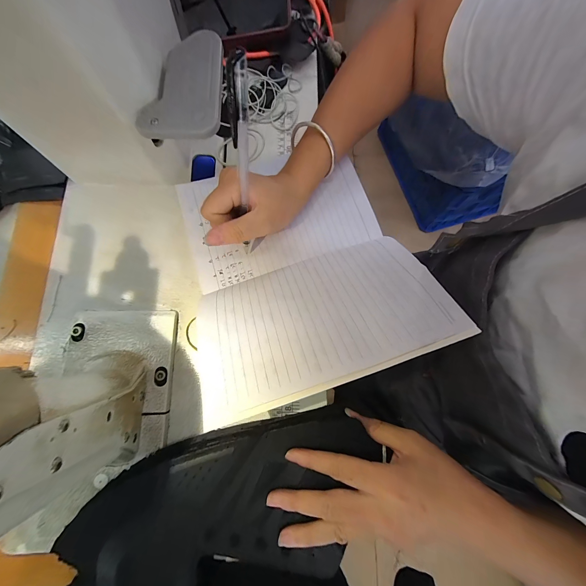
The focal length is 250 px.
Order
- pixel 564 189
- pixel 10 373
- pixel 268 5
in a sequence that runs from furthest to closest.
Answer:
pixel 268 5, pixel 564 189, pixel 10 373

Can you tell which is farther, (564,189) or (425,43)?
(425,43)

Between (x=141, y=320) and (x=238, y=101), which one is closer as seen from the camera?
(x=238, y=101)

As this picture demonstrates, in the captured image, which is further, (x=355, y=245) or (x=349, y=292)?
(x=355, y=245)

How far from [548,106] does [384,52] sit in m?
0.151

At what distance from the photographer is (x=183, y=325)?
26.8cm

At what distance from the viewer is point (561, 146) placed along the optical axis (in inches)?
6.47

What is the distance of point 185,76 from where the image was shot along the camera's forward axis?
8.82 inches

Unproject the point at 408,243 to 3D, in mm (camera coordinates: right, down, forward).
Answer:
(477, -204, 1030)

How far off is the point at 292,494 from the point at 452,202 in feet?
3.158

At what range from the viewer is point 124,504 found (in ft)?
0.648

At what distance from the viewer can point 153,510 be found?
0.200 meters

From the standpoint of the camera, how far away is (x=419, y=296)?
0.207 meters

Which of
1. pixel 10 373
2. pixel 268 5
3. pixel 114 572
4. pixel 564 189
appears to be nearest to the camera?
pixel 10 373

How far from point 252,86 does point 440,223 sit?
0.900 metres

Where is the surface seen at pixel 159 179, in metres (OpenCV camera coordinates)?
(-0.157, -0.134, 0.294)

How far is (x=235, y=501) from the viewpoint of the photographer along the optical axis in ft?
0.679

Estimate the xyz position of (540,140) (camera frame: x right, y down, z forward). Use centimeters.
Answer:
(18.1, -11.1, 18.3)

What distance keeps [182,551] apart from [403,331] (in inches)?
9.70

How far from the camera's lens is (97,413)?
17.8cm

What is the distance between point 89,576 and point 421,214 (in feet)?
3.963

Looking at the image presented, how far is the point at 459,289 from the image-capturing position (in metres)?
0.223

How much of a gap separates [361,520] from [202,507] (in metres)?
0.127
